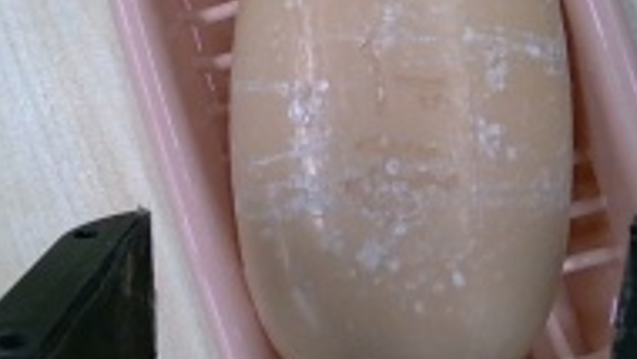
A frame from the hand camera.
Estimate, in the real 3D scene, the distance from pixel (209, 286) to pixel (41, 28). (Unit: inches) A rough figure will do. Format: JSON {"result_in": 3}
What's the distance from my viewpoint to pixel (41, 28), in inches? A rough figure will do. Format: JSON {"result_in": 7}
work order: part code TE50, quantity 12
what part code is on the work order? te50
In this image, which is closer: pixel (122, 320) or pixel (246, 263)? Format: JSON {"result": "pixel (122, 320)"}
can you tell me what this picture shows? a smooth tan rounded object with whitish specks and scratches sits in a pink slatted holder on a pale wood-look surface, with dark gripper parts at the edges.
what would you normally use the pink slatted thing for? it's normally used for holding small items, and its slots let water or air through.
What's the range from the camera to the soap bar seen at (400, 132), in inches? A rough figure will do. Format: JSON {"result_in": 5}
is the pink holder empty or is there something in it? it's not empty, there's a tan rounded object in it.
